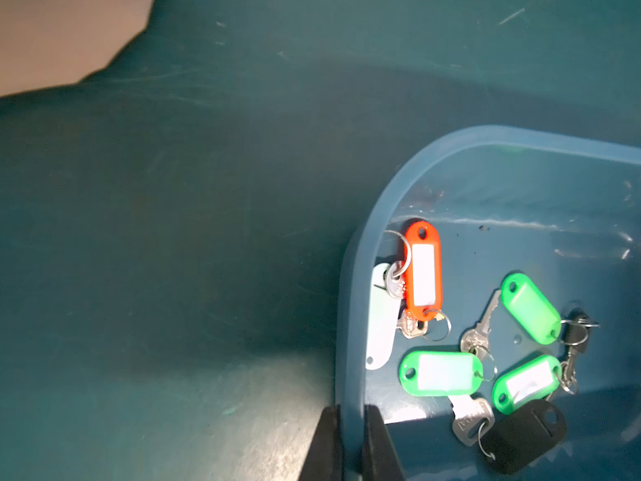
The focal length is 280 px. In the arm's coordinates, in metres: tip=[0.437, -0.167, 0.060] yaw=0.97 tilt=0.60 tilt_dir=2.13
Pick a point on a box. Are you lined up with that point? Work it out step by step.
Box: pixel (604, 151)
Spot straight below the gripper: (326, 356)
Error right in the picture: about 0.098 m
Error up in the picture: about 0.087 m
Picture right, in the arm's axes = (cos(yaw), sin(yaw)) = (cos(0.97), sin(0.97)) = (0.565, 0.825)
Picture up, in the arm's axes = (-sin(yaw), cos(yaw)) = (-0.825, 0.565)
Move = error right * picture right + error up * picture up = 0.098 * (0.565, 0.825) + 0.087 * (-0.825, 0.565) = (-0.016, 0.130) m
New position = tip + move = (0.437, -0.167) + (-0.016, 0.130) = (0.421, -0.037) m
Distance to move = sqrt((-0.016)^2 + 0.130^2) = 0.131 m
Lined up (within 0.02 m)? 0.131 >= 0.02, so no
